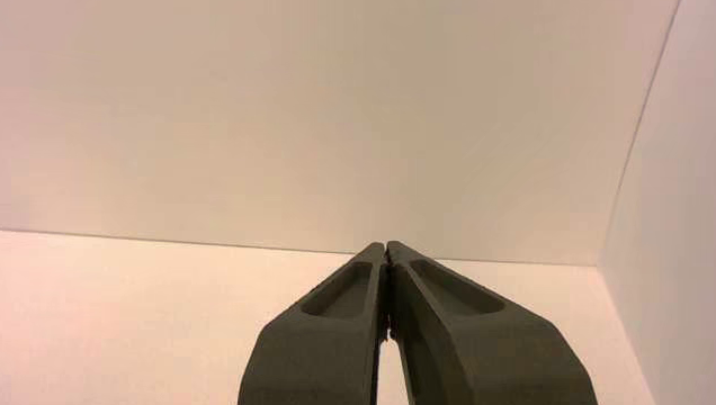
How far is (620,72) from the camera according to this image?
525 mm

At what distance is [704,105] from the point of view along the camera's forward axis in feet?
1.517

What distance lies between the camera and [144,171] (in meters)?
0.613

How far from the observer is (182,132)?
0.578 meters

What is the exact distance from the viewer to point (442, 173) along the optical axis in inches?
23.53

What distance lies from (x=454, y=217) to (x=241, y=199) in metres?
0.280

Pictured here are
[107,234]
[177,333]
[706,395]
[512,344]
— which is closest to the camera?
[512,344]

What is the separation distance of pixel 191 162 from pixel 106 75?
0.456ft

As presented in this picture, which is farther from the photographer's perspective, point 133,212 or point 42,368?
point 133,212

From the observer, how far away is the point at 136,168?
611 millimetres

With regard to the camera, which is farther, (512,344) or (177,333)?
(177,333)

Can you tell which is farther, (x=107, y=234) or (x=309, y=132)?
(x=107, y=234)

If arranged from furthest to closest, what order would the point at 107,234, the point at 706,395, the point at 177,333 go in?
1. the point at 107,234
2. the point at 177,333
3. the point at 706,395

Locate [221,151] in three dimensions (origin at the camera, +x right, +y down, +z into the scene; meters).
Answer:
(-0.169, -0.064, 0.589)

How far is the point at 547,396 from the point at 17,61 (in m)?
0.665

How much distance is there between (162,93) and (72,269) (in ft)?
0.936

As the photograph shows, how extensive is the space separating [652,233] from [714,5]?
24.3cm

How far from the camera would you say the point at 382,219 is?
0.636 meters

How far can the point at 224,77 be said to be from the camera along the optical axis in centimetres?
53.7

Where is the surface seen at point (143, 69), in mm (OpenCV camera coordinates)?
(-246, -153, 538)

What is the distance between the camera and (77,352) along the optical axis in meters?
0.542

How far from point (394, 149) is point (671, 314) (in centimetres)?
34.5

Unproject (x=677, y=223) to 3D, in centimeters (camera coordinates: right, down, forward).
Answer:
(33.3, 2.1, 49.9)
